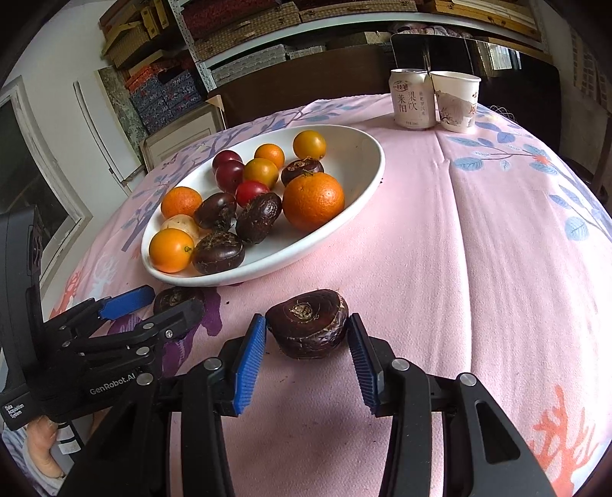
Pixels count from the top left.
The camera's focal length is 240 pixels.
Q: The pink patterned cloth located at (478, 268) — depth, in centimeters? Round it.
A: approximately 12 cm
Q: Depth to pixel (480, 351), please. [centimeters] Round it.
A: approximately 9 cm
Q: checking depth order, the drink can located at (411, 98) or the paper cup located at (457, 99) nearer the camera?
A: the paper cup
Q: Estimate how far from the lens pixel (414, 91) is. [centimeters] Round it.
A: approximately 23 cm
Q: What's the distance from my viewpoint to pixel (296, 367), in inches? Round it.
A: approximately 5 in
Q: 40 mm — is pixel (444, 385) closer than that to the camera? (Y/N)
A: N
